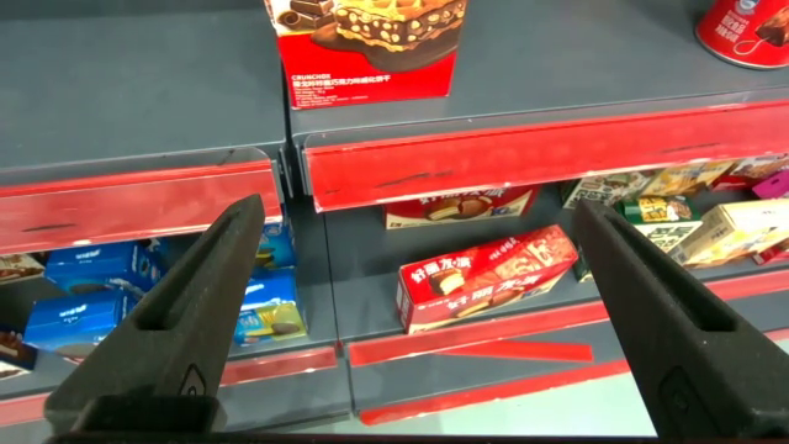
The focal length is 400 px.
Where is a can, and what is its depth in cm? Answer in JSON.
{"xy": [744, 26], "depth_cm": 24.3}
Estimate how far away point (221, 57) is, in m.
0.258
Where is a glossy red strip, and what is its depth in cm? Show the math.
Position in the image: (439, 164)
Endpoints: (546, 125), (552, 180)
Size in the image = √((552 - 546)² + (180 - 125)²) = 55 px
Real size ≈ 3.4 cm
Distance from the camera = focal length × real size / size in the image = 400 × 3.4 / 55 = 24.7 cm
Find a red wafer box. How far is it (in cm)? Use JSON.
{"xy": [475, 279], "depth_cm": 48.0}
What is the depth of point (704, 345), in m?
0.071
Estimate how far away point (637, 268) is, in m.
0.091
